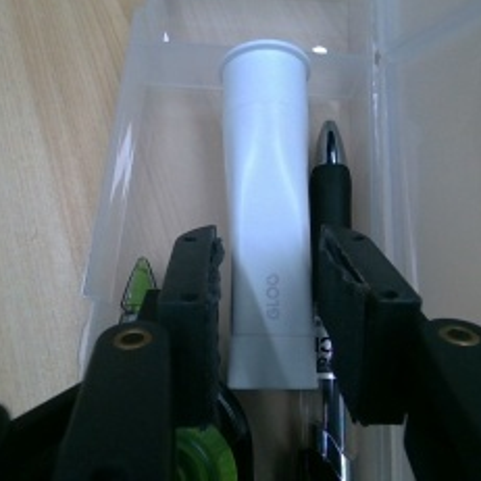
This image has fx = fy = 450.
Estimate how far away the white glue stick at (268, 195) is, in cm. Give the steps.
Physical span ≈ 7.0 cm
Edge pixels: (265, 40), (272, 387)
Apparent span = √((272 - 265)² + (387 - 40)²) = 347 px
Depth = focal length × physical span / apparent span = 450 × 7.0 / 347 = 9.1 cm
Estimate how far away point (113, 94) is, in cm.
14.6
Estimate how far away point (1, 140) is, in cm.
14.0
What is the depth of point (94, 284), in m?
0.127
